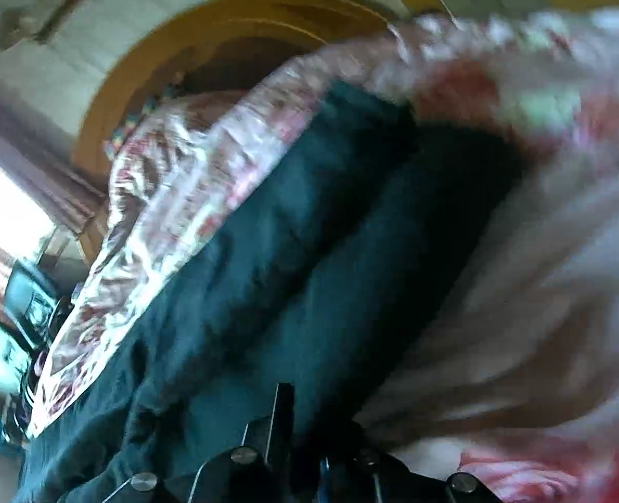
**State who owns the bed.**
Can't tell from the photo

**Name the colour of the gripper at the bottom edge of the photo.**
Black

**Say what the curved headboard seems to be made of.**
Wood

**Please report the distance between the lens and the pants located at <278, 268>.**
Approximately 16.7 centimetres

